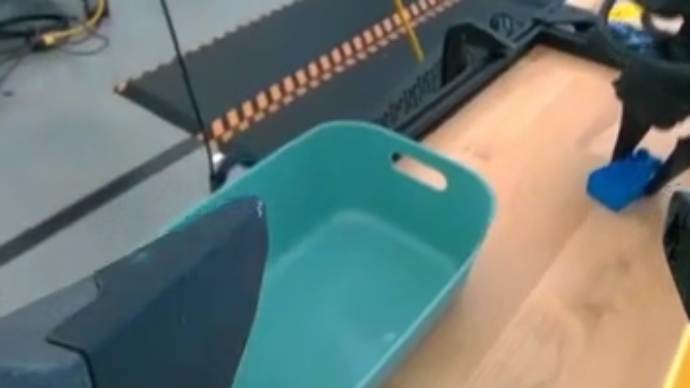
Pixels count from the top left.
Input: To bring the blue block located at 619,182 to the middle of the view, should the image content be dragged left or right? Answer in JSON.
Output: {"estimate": "left"}
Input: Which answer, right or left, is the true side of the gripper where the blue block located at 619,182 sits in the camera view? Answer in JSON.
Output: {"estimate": "right"}
